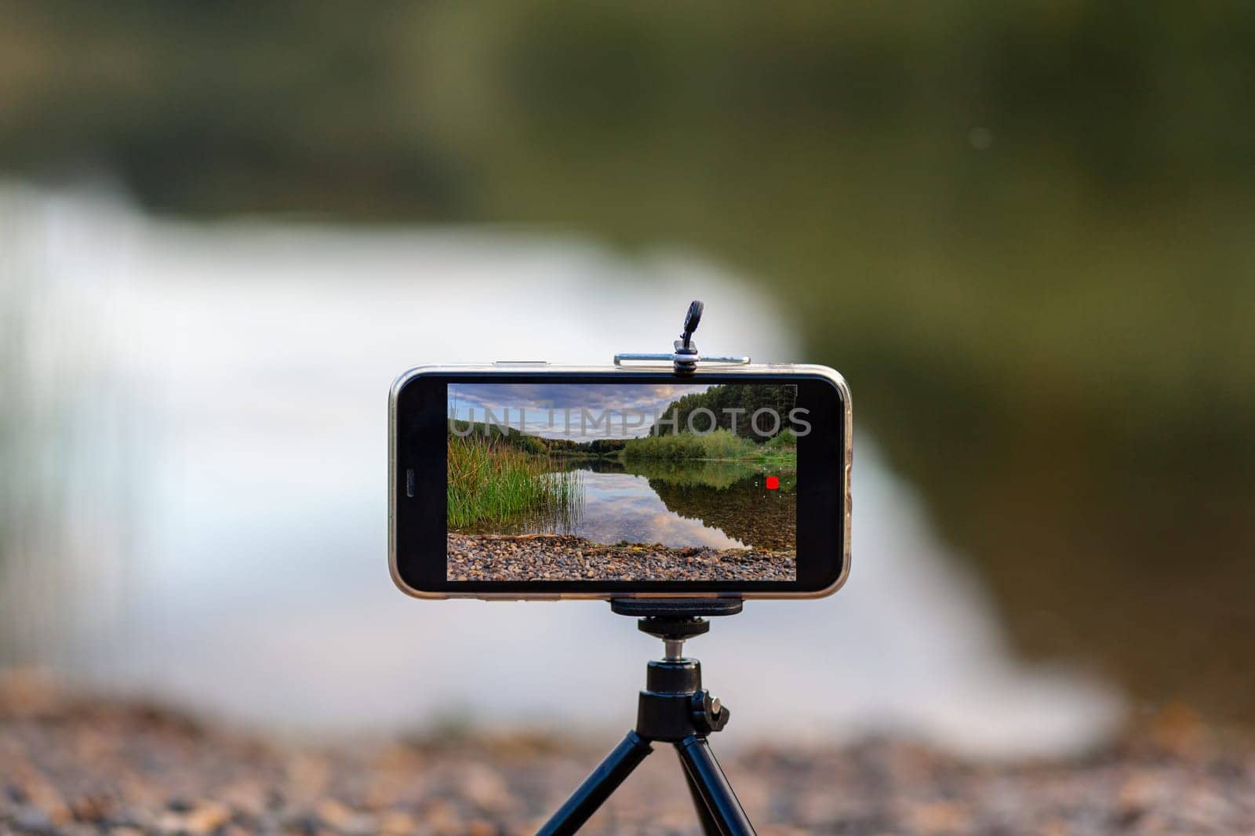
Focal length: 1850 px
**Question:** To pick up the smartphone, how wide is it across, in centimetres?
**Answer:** roughly 7.2 cm

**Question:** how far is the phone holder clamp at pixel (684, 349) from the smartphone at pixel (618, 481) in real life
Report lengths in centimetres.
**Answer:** roughly 4.8 cm

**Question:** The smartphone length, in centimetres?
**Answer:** roughly 14.7 cm

